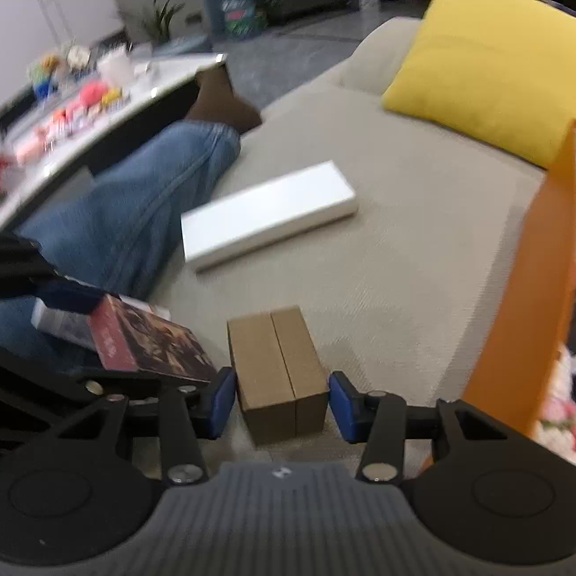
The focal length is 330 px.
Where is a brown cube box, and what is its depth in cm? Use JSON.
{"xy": [275, 359], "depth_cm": 13.6}
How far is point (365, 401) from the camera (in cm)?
9.7
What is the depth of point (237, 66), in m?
1.716
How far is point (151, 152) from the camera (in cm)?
31.5
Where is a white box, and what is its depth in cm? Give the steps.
Location: (294, 203)
Opposite edges: (183, 243), (348, 183)
Span in pixels = √((348 − 183)² + (243 − 183)²) = 176 px
Physical span ≈ 14.8 cm
Depth = focal length × physical span ÷ span in pixels = 330 × 14.8 ÷ 176 = 27.8 cm
